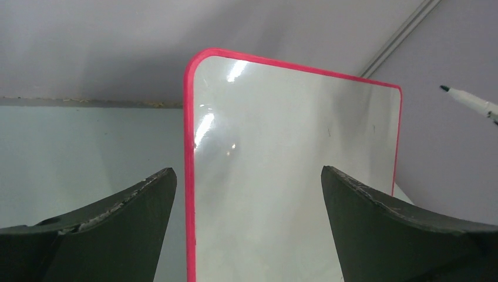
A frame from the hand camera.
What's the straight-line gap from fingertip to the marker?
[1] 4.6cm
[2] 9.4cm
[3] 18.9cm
[3]
